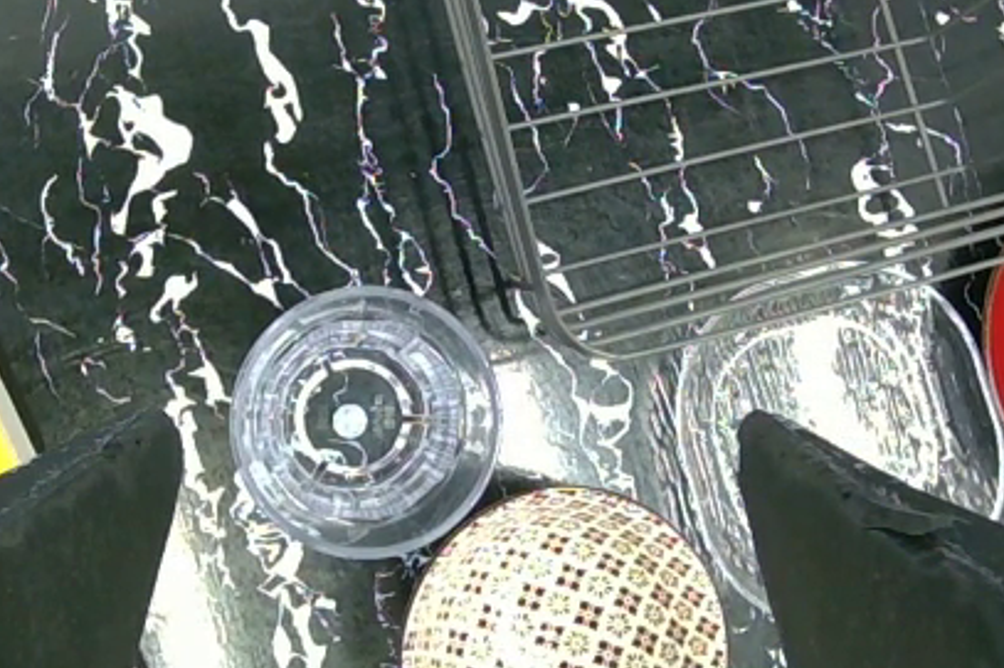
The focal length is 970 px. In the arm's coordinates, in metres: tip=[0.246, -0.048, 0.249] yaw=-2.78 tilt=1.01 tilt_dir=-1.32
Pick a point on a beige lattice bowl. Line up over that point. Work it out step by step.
Beige lattice bowl: pixel (566, 642)
Where the gripper would land: (365, 427)
Gap right in the picture ≈ 0.063 m
Gap up in the picture ≈ -0.070 m
Picture right, in the arm's axes = (cos(yaw), sin(yaw)) = (cos(-2.78), sin(-2.78)) = (-0.935, -0.354)
Picture up, in the arm's axes = (-sin(yaw), cos(yaw)) = (0.354, -0.935)
Move = gap right × picture right + gap up × picture up = 0.063 × (-0.935, -0.354) + (-0.070) × (0.354, -0.935) = (-0.084, 0.043) m
New position = tip + move = (0.246, -0.048) + (-0.084, 0.043) = (0.162, -0.005) m
Distance to move = √((-0.084)² + 0.043²) = 0.094 m
Already lined up (within 0.02 m)? 0.094 ≥ 0.02, so no
